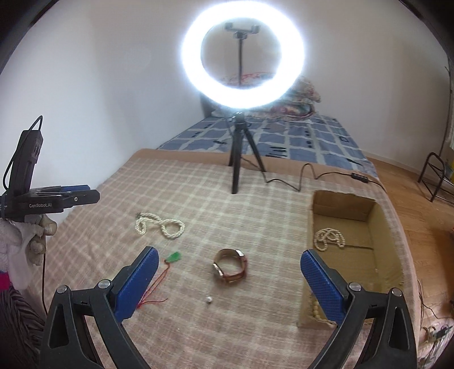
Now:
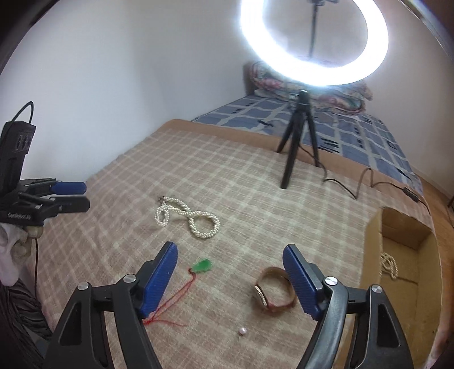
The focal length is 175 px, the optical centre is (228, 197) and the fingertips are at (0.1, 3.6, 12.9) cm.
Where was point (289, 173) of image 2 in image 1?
[236, 181]
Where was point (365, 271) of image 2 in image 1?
[308, 244]
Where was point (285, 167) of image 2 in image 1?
[233, 177]
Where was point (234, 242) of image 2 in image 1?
[196, 237]
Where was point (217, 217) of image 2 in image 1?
[182, 222]
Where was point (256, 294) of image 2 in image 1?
[215, 271]
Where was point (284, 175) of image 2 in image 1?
[233, 183]
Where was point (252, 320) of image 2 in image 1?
[216, 291]
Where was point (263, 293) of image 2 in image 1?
[220, 269]
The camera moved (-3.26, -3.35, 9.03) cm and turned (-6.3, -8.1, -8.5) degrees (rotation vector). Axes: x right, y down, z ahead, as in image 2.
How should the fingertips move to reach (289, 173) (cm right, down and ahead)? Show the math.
Match in image 1: (236, 181)
Lens distortion: too large to triangulate
Depth ≈ 34.2 cm
Right of the camera ≈ 12.6 cm
Down from the camera ≈ -4.9 cm
Offset = (right, down, depth) - fingertips = (12.6, -4.9, 34.2) - (0.1, 3.6, 12.9) = (12.5, -8.5, 21.3) cm
Between the fingers? no
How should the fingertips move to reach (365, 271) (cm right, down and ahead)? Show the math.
Match in image 1: (308, 244)
Lens distortion: too large to triangulate
Depth ≈ 18.0 cm
Right of the camera ≈ 20.2 cm
Down from the camera ≈ 10.9 cm
Offset = (right, down, depth) - fingertips = (20.2, 10.9, 18.0) - (0.1, 3.6, 12.9) = (20.1, 7.3, 5.1) cm
Between the fingers? no
